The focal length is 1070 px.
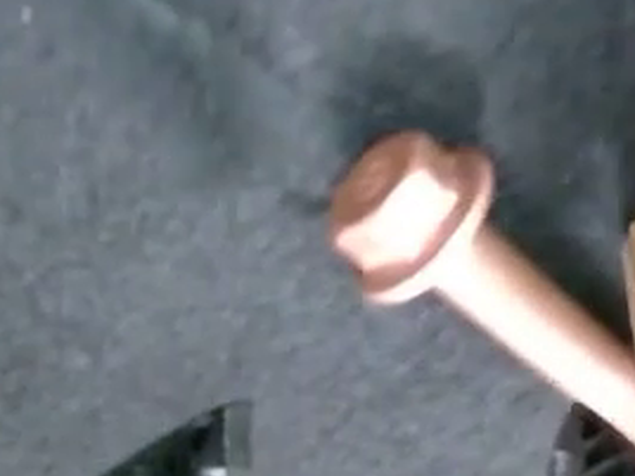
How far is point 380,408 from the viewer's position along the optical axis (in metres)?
0.142

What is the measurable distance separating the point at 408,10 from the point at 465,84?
0.033ft

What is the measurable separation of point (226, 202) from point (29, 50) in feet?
0.092

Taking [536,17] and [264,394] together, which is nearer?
[536,17]

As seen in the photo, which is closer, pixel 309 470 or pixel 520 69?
pixel 520 69

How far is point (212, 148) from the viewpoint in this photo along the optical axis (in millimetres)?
127

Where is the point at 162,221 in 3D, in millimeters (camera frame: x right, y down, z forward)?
(-19, -2, 133)

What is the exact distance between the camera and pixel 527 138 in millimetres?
120

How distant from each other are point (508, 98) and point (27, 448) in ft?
0.287

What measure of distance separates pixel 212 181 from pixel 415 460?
0.048 metres

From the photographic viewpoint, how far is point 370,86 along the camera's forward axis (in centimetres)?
12.0

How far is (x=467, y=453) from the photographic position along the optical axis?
0.144m

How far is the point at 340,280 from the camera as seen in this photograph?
0.134m

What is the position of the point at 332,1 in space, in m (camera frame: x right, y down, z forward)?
(0.002, -0.025, 0.115)

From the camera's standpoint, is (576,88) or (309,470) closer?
(576,88)

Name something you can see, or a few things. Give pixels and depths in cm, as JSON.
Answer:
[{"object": "bolt", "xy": [437, 235], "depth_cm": 11.8}]

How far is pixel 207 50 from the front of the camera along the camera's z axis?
0.121 m

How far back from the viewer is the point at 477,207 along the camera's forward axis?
117 millimetres
